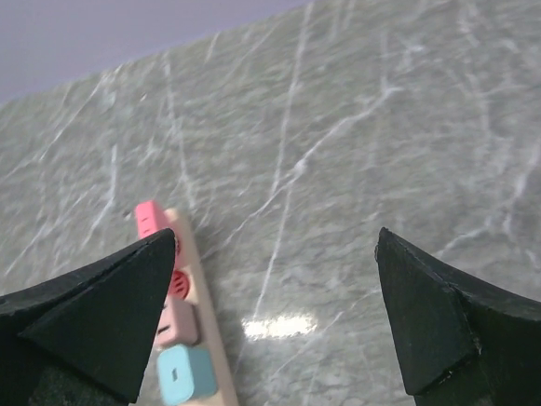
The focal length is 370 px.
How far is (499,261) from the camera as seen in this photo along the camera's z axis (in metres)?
0.317

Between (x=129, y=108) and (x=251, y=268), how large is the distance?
33.5 cm

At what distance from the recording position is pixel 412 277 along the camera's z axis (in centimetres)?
10.5

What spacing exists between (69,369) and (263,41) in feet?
1.707

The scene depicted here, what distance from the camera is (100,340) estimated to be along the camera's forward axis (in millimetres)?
96

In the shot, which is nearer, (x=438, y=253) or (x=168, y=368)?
(x=168, y=368)

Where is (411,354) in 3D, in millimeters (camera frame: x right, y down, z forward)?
(42, 45, 108)

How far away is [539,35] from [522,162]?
163 millimetres

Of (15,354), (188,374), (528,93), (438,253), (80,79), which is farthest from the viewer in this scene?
(80,79)

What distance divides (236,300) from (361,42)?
35.6cm

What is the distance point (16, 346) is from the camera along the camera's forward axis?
0.068 metres

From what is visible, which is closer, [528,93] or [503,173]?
[503,173]

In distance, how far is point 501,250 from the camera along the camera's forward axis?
1.046 ft

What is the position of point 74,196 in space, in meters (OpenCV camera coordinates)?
(-0.277, -0.009, 0.526)

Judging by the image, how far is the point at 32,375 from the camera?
72mm

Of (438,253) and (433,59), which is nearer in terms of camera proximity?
(438,253)

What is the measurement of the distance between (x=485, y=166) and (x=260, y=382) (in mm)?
302

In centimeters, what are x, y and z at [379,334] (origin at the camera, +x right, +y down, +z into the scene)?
(9.8, 11.8, 32.7)

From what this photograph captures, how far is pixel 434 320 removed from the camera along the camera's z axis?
0.089m

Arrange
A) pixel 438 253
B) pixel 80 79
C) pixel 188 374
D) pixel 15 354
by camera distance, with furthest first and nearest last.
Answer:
pixel 80 79, pixel 438 253, pixel 188 374, pixel 15 354

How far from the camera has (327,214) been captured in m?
0.388

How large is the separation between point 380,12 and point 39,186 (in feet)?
1.807

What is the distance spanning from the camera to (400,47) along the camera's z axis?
0.442 metres
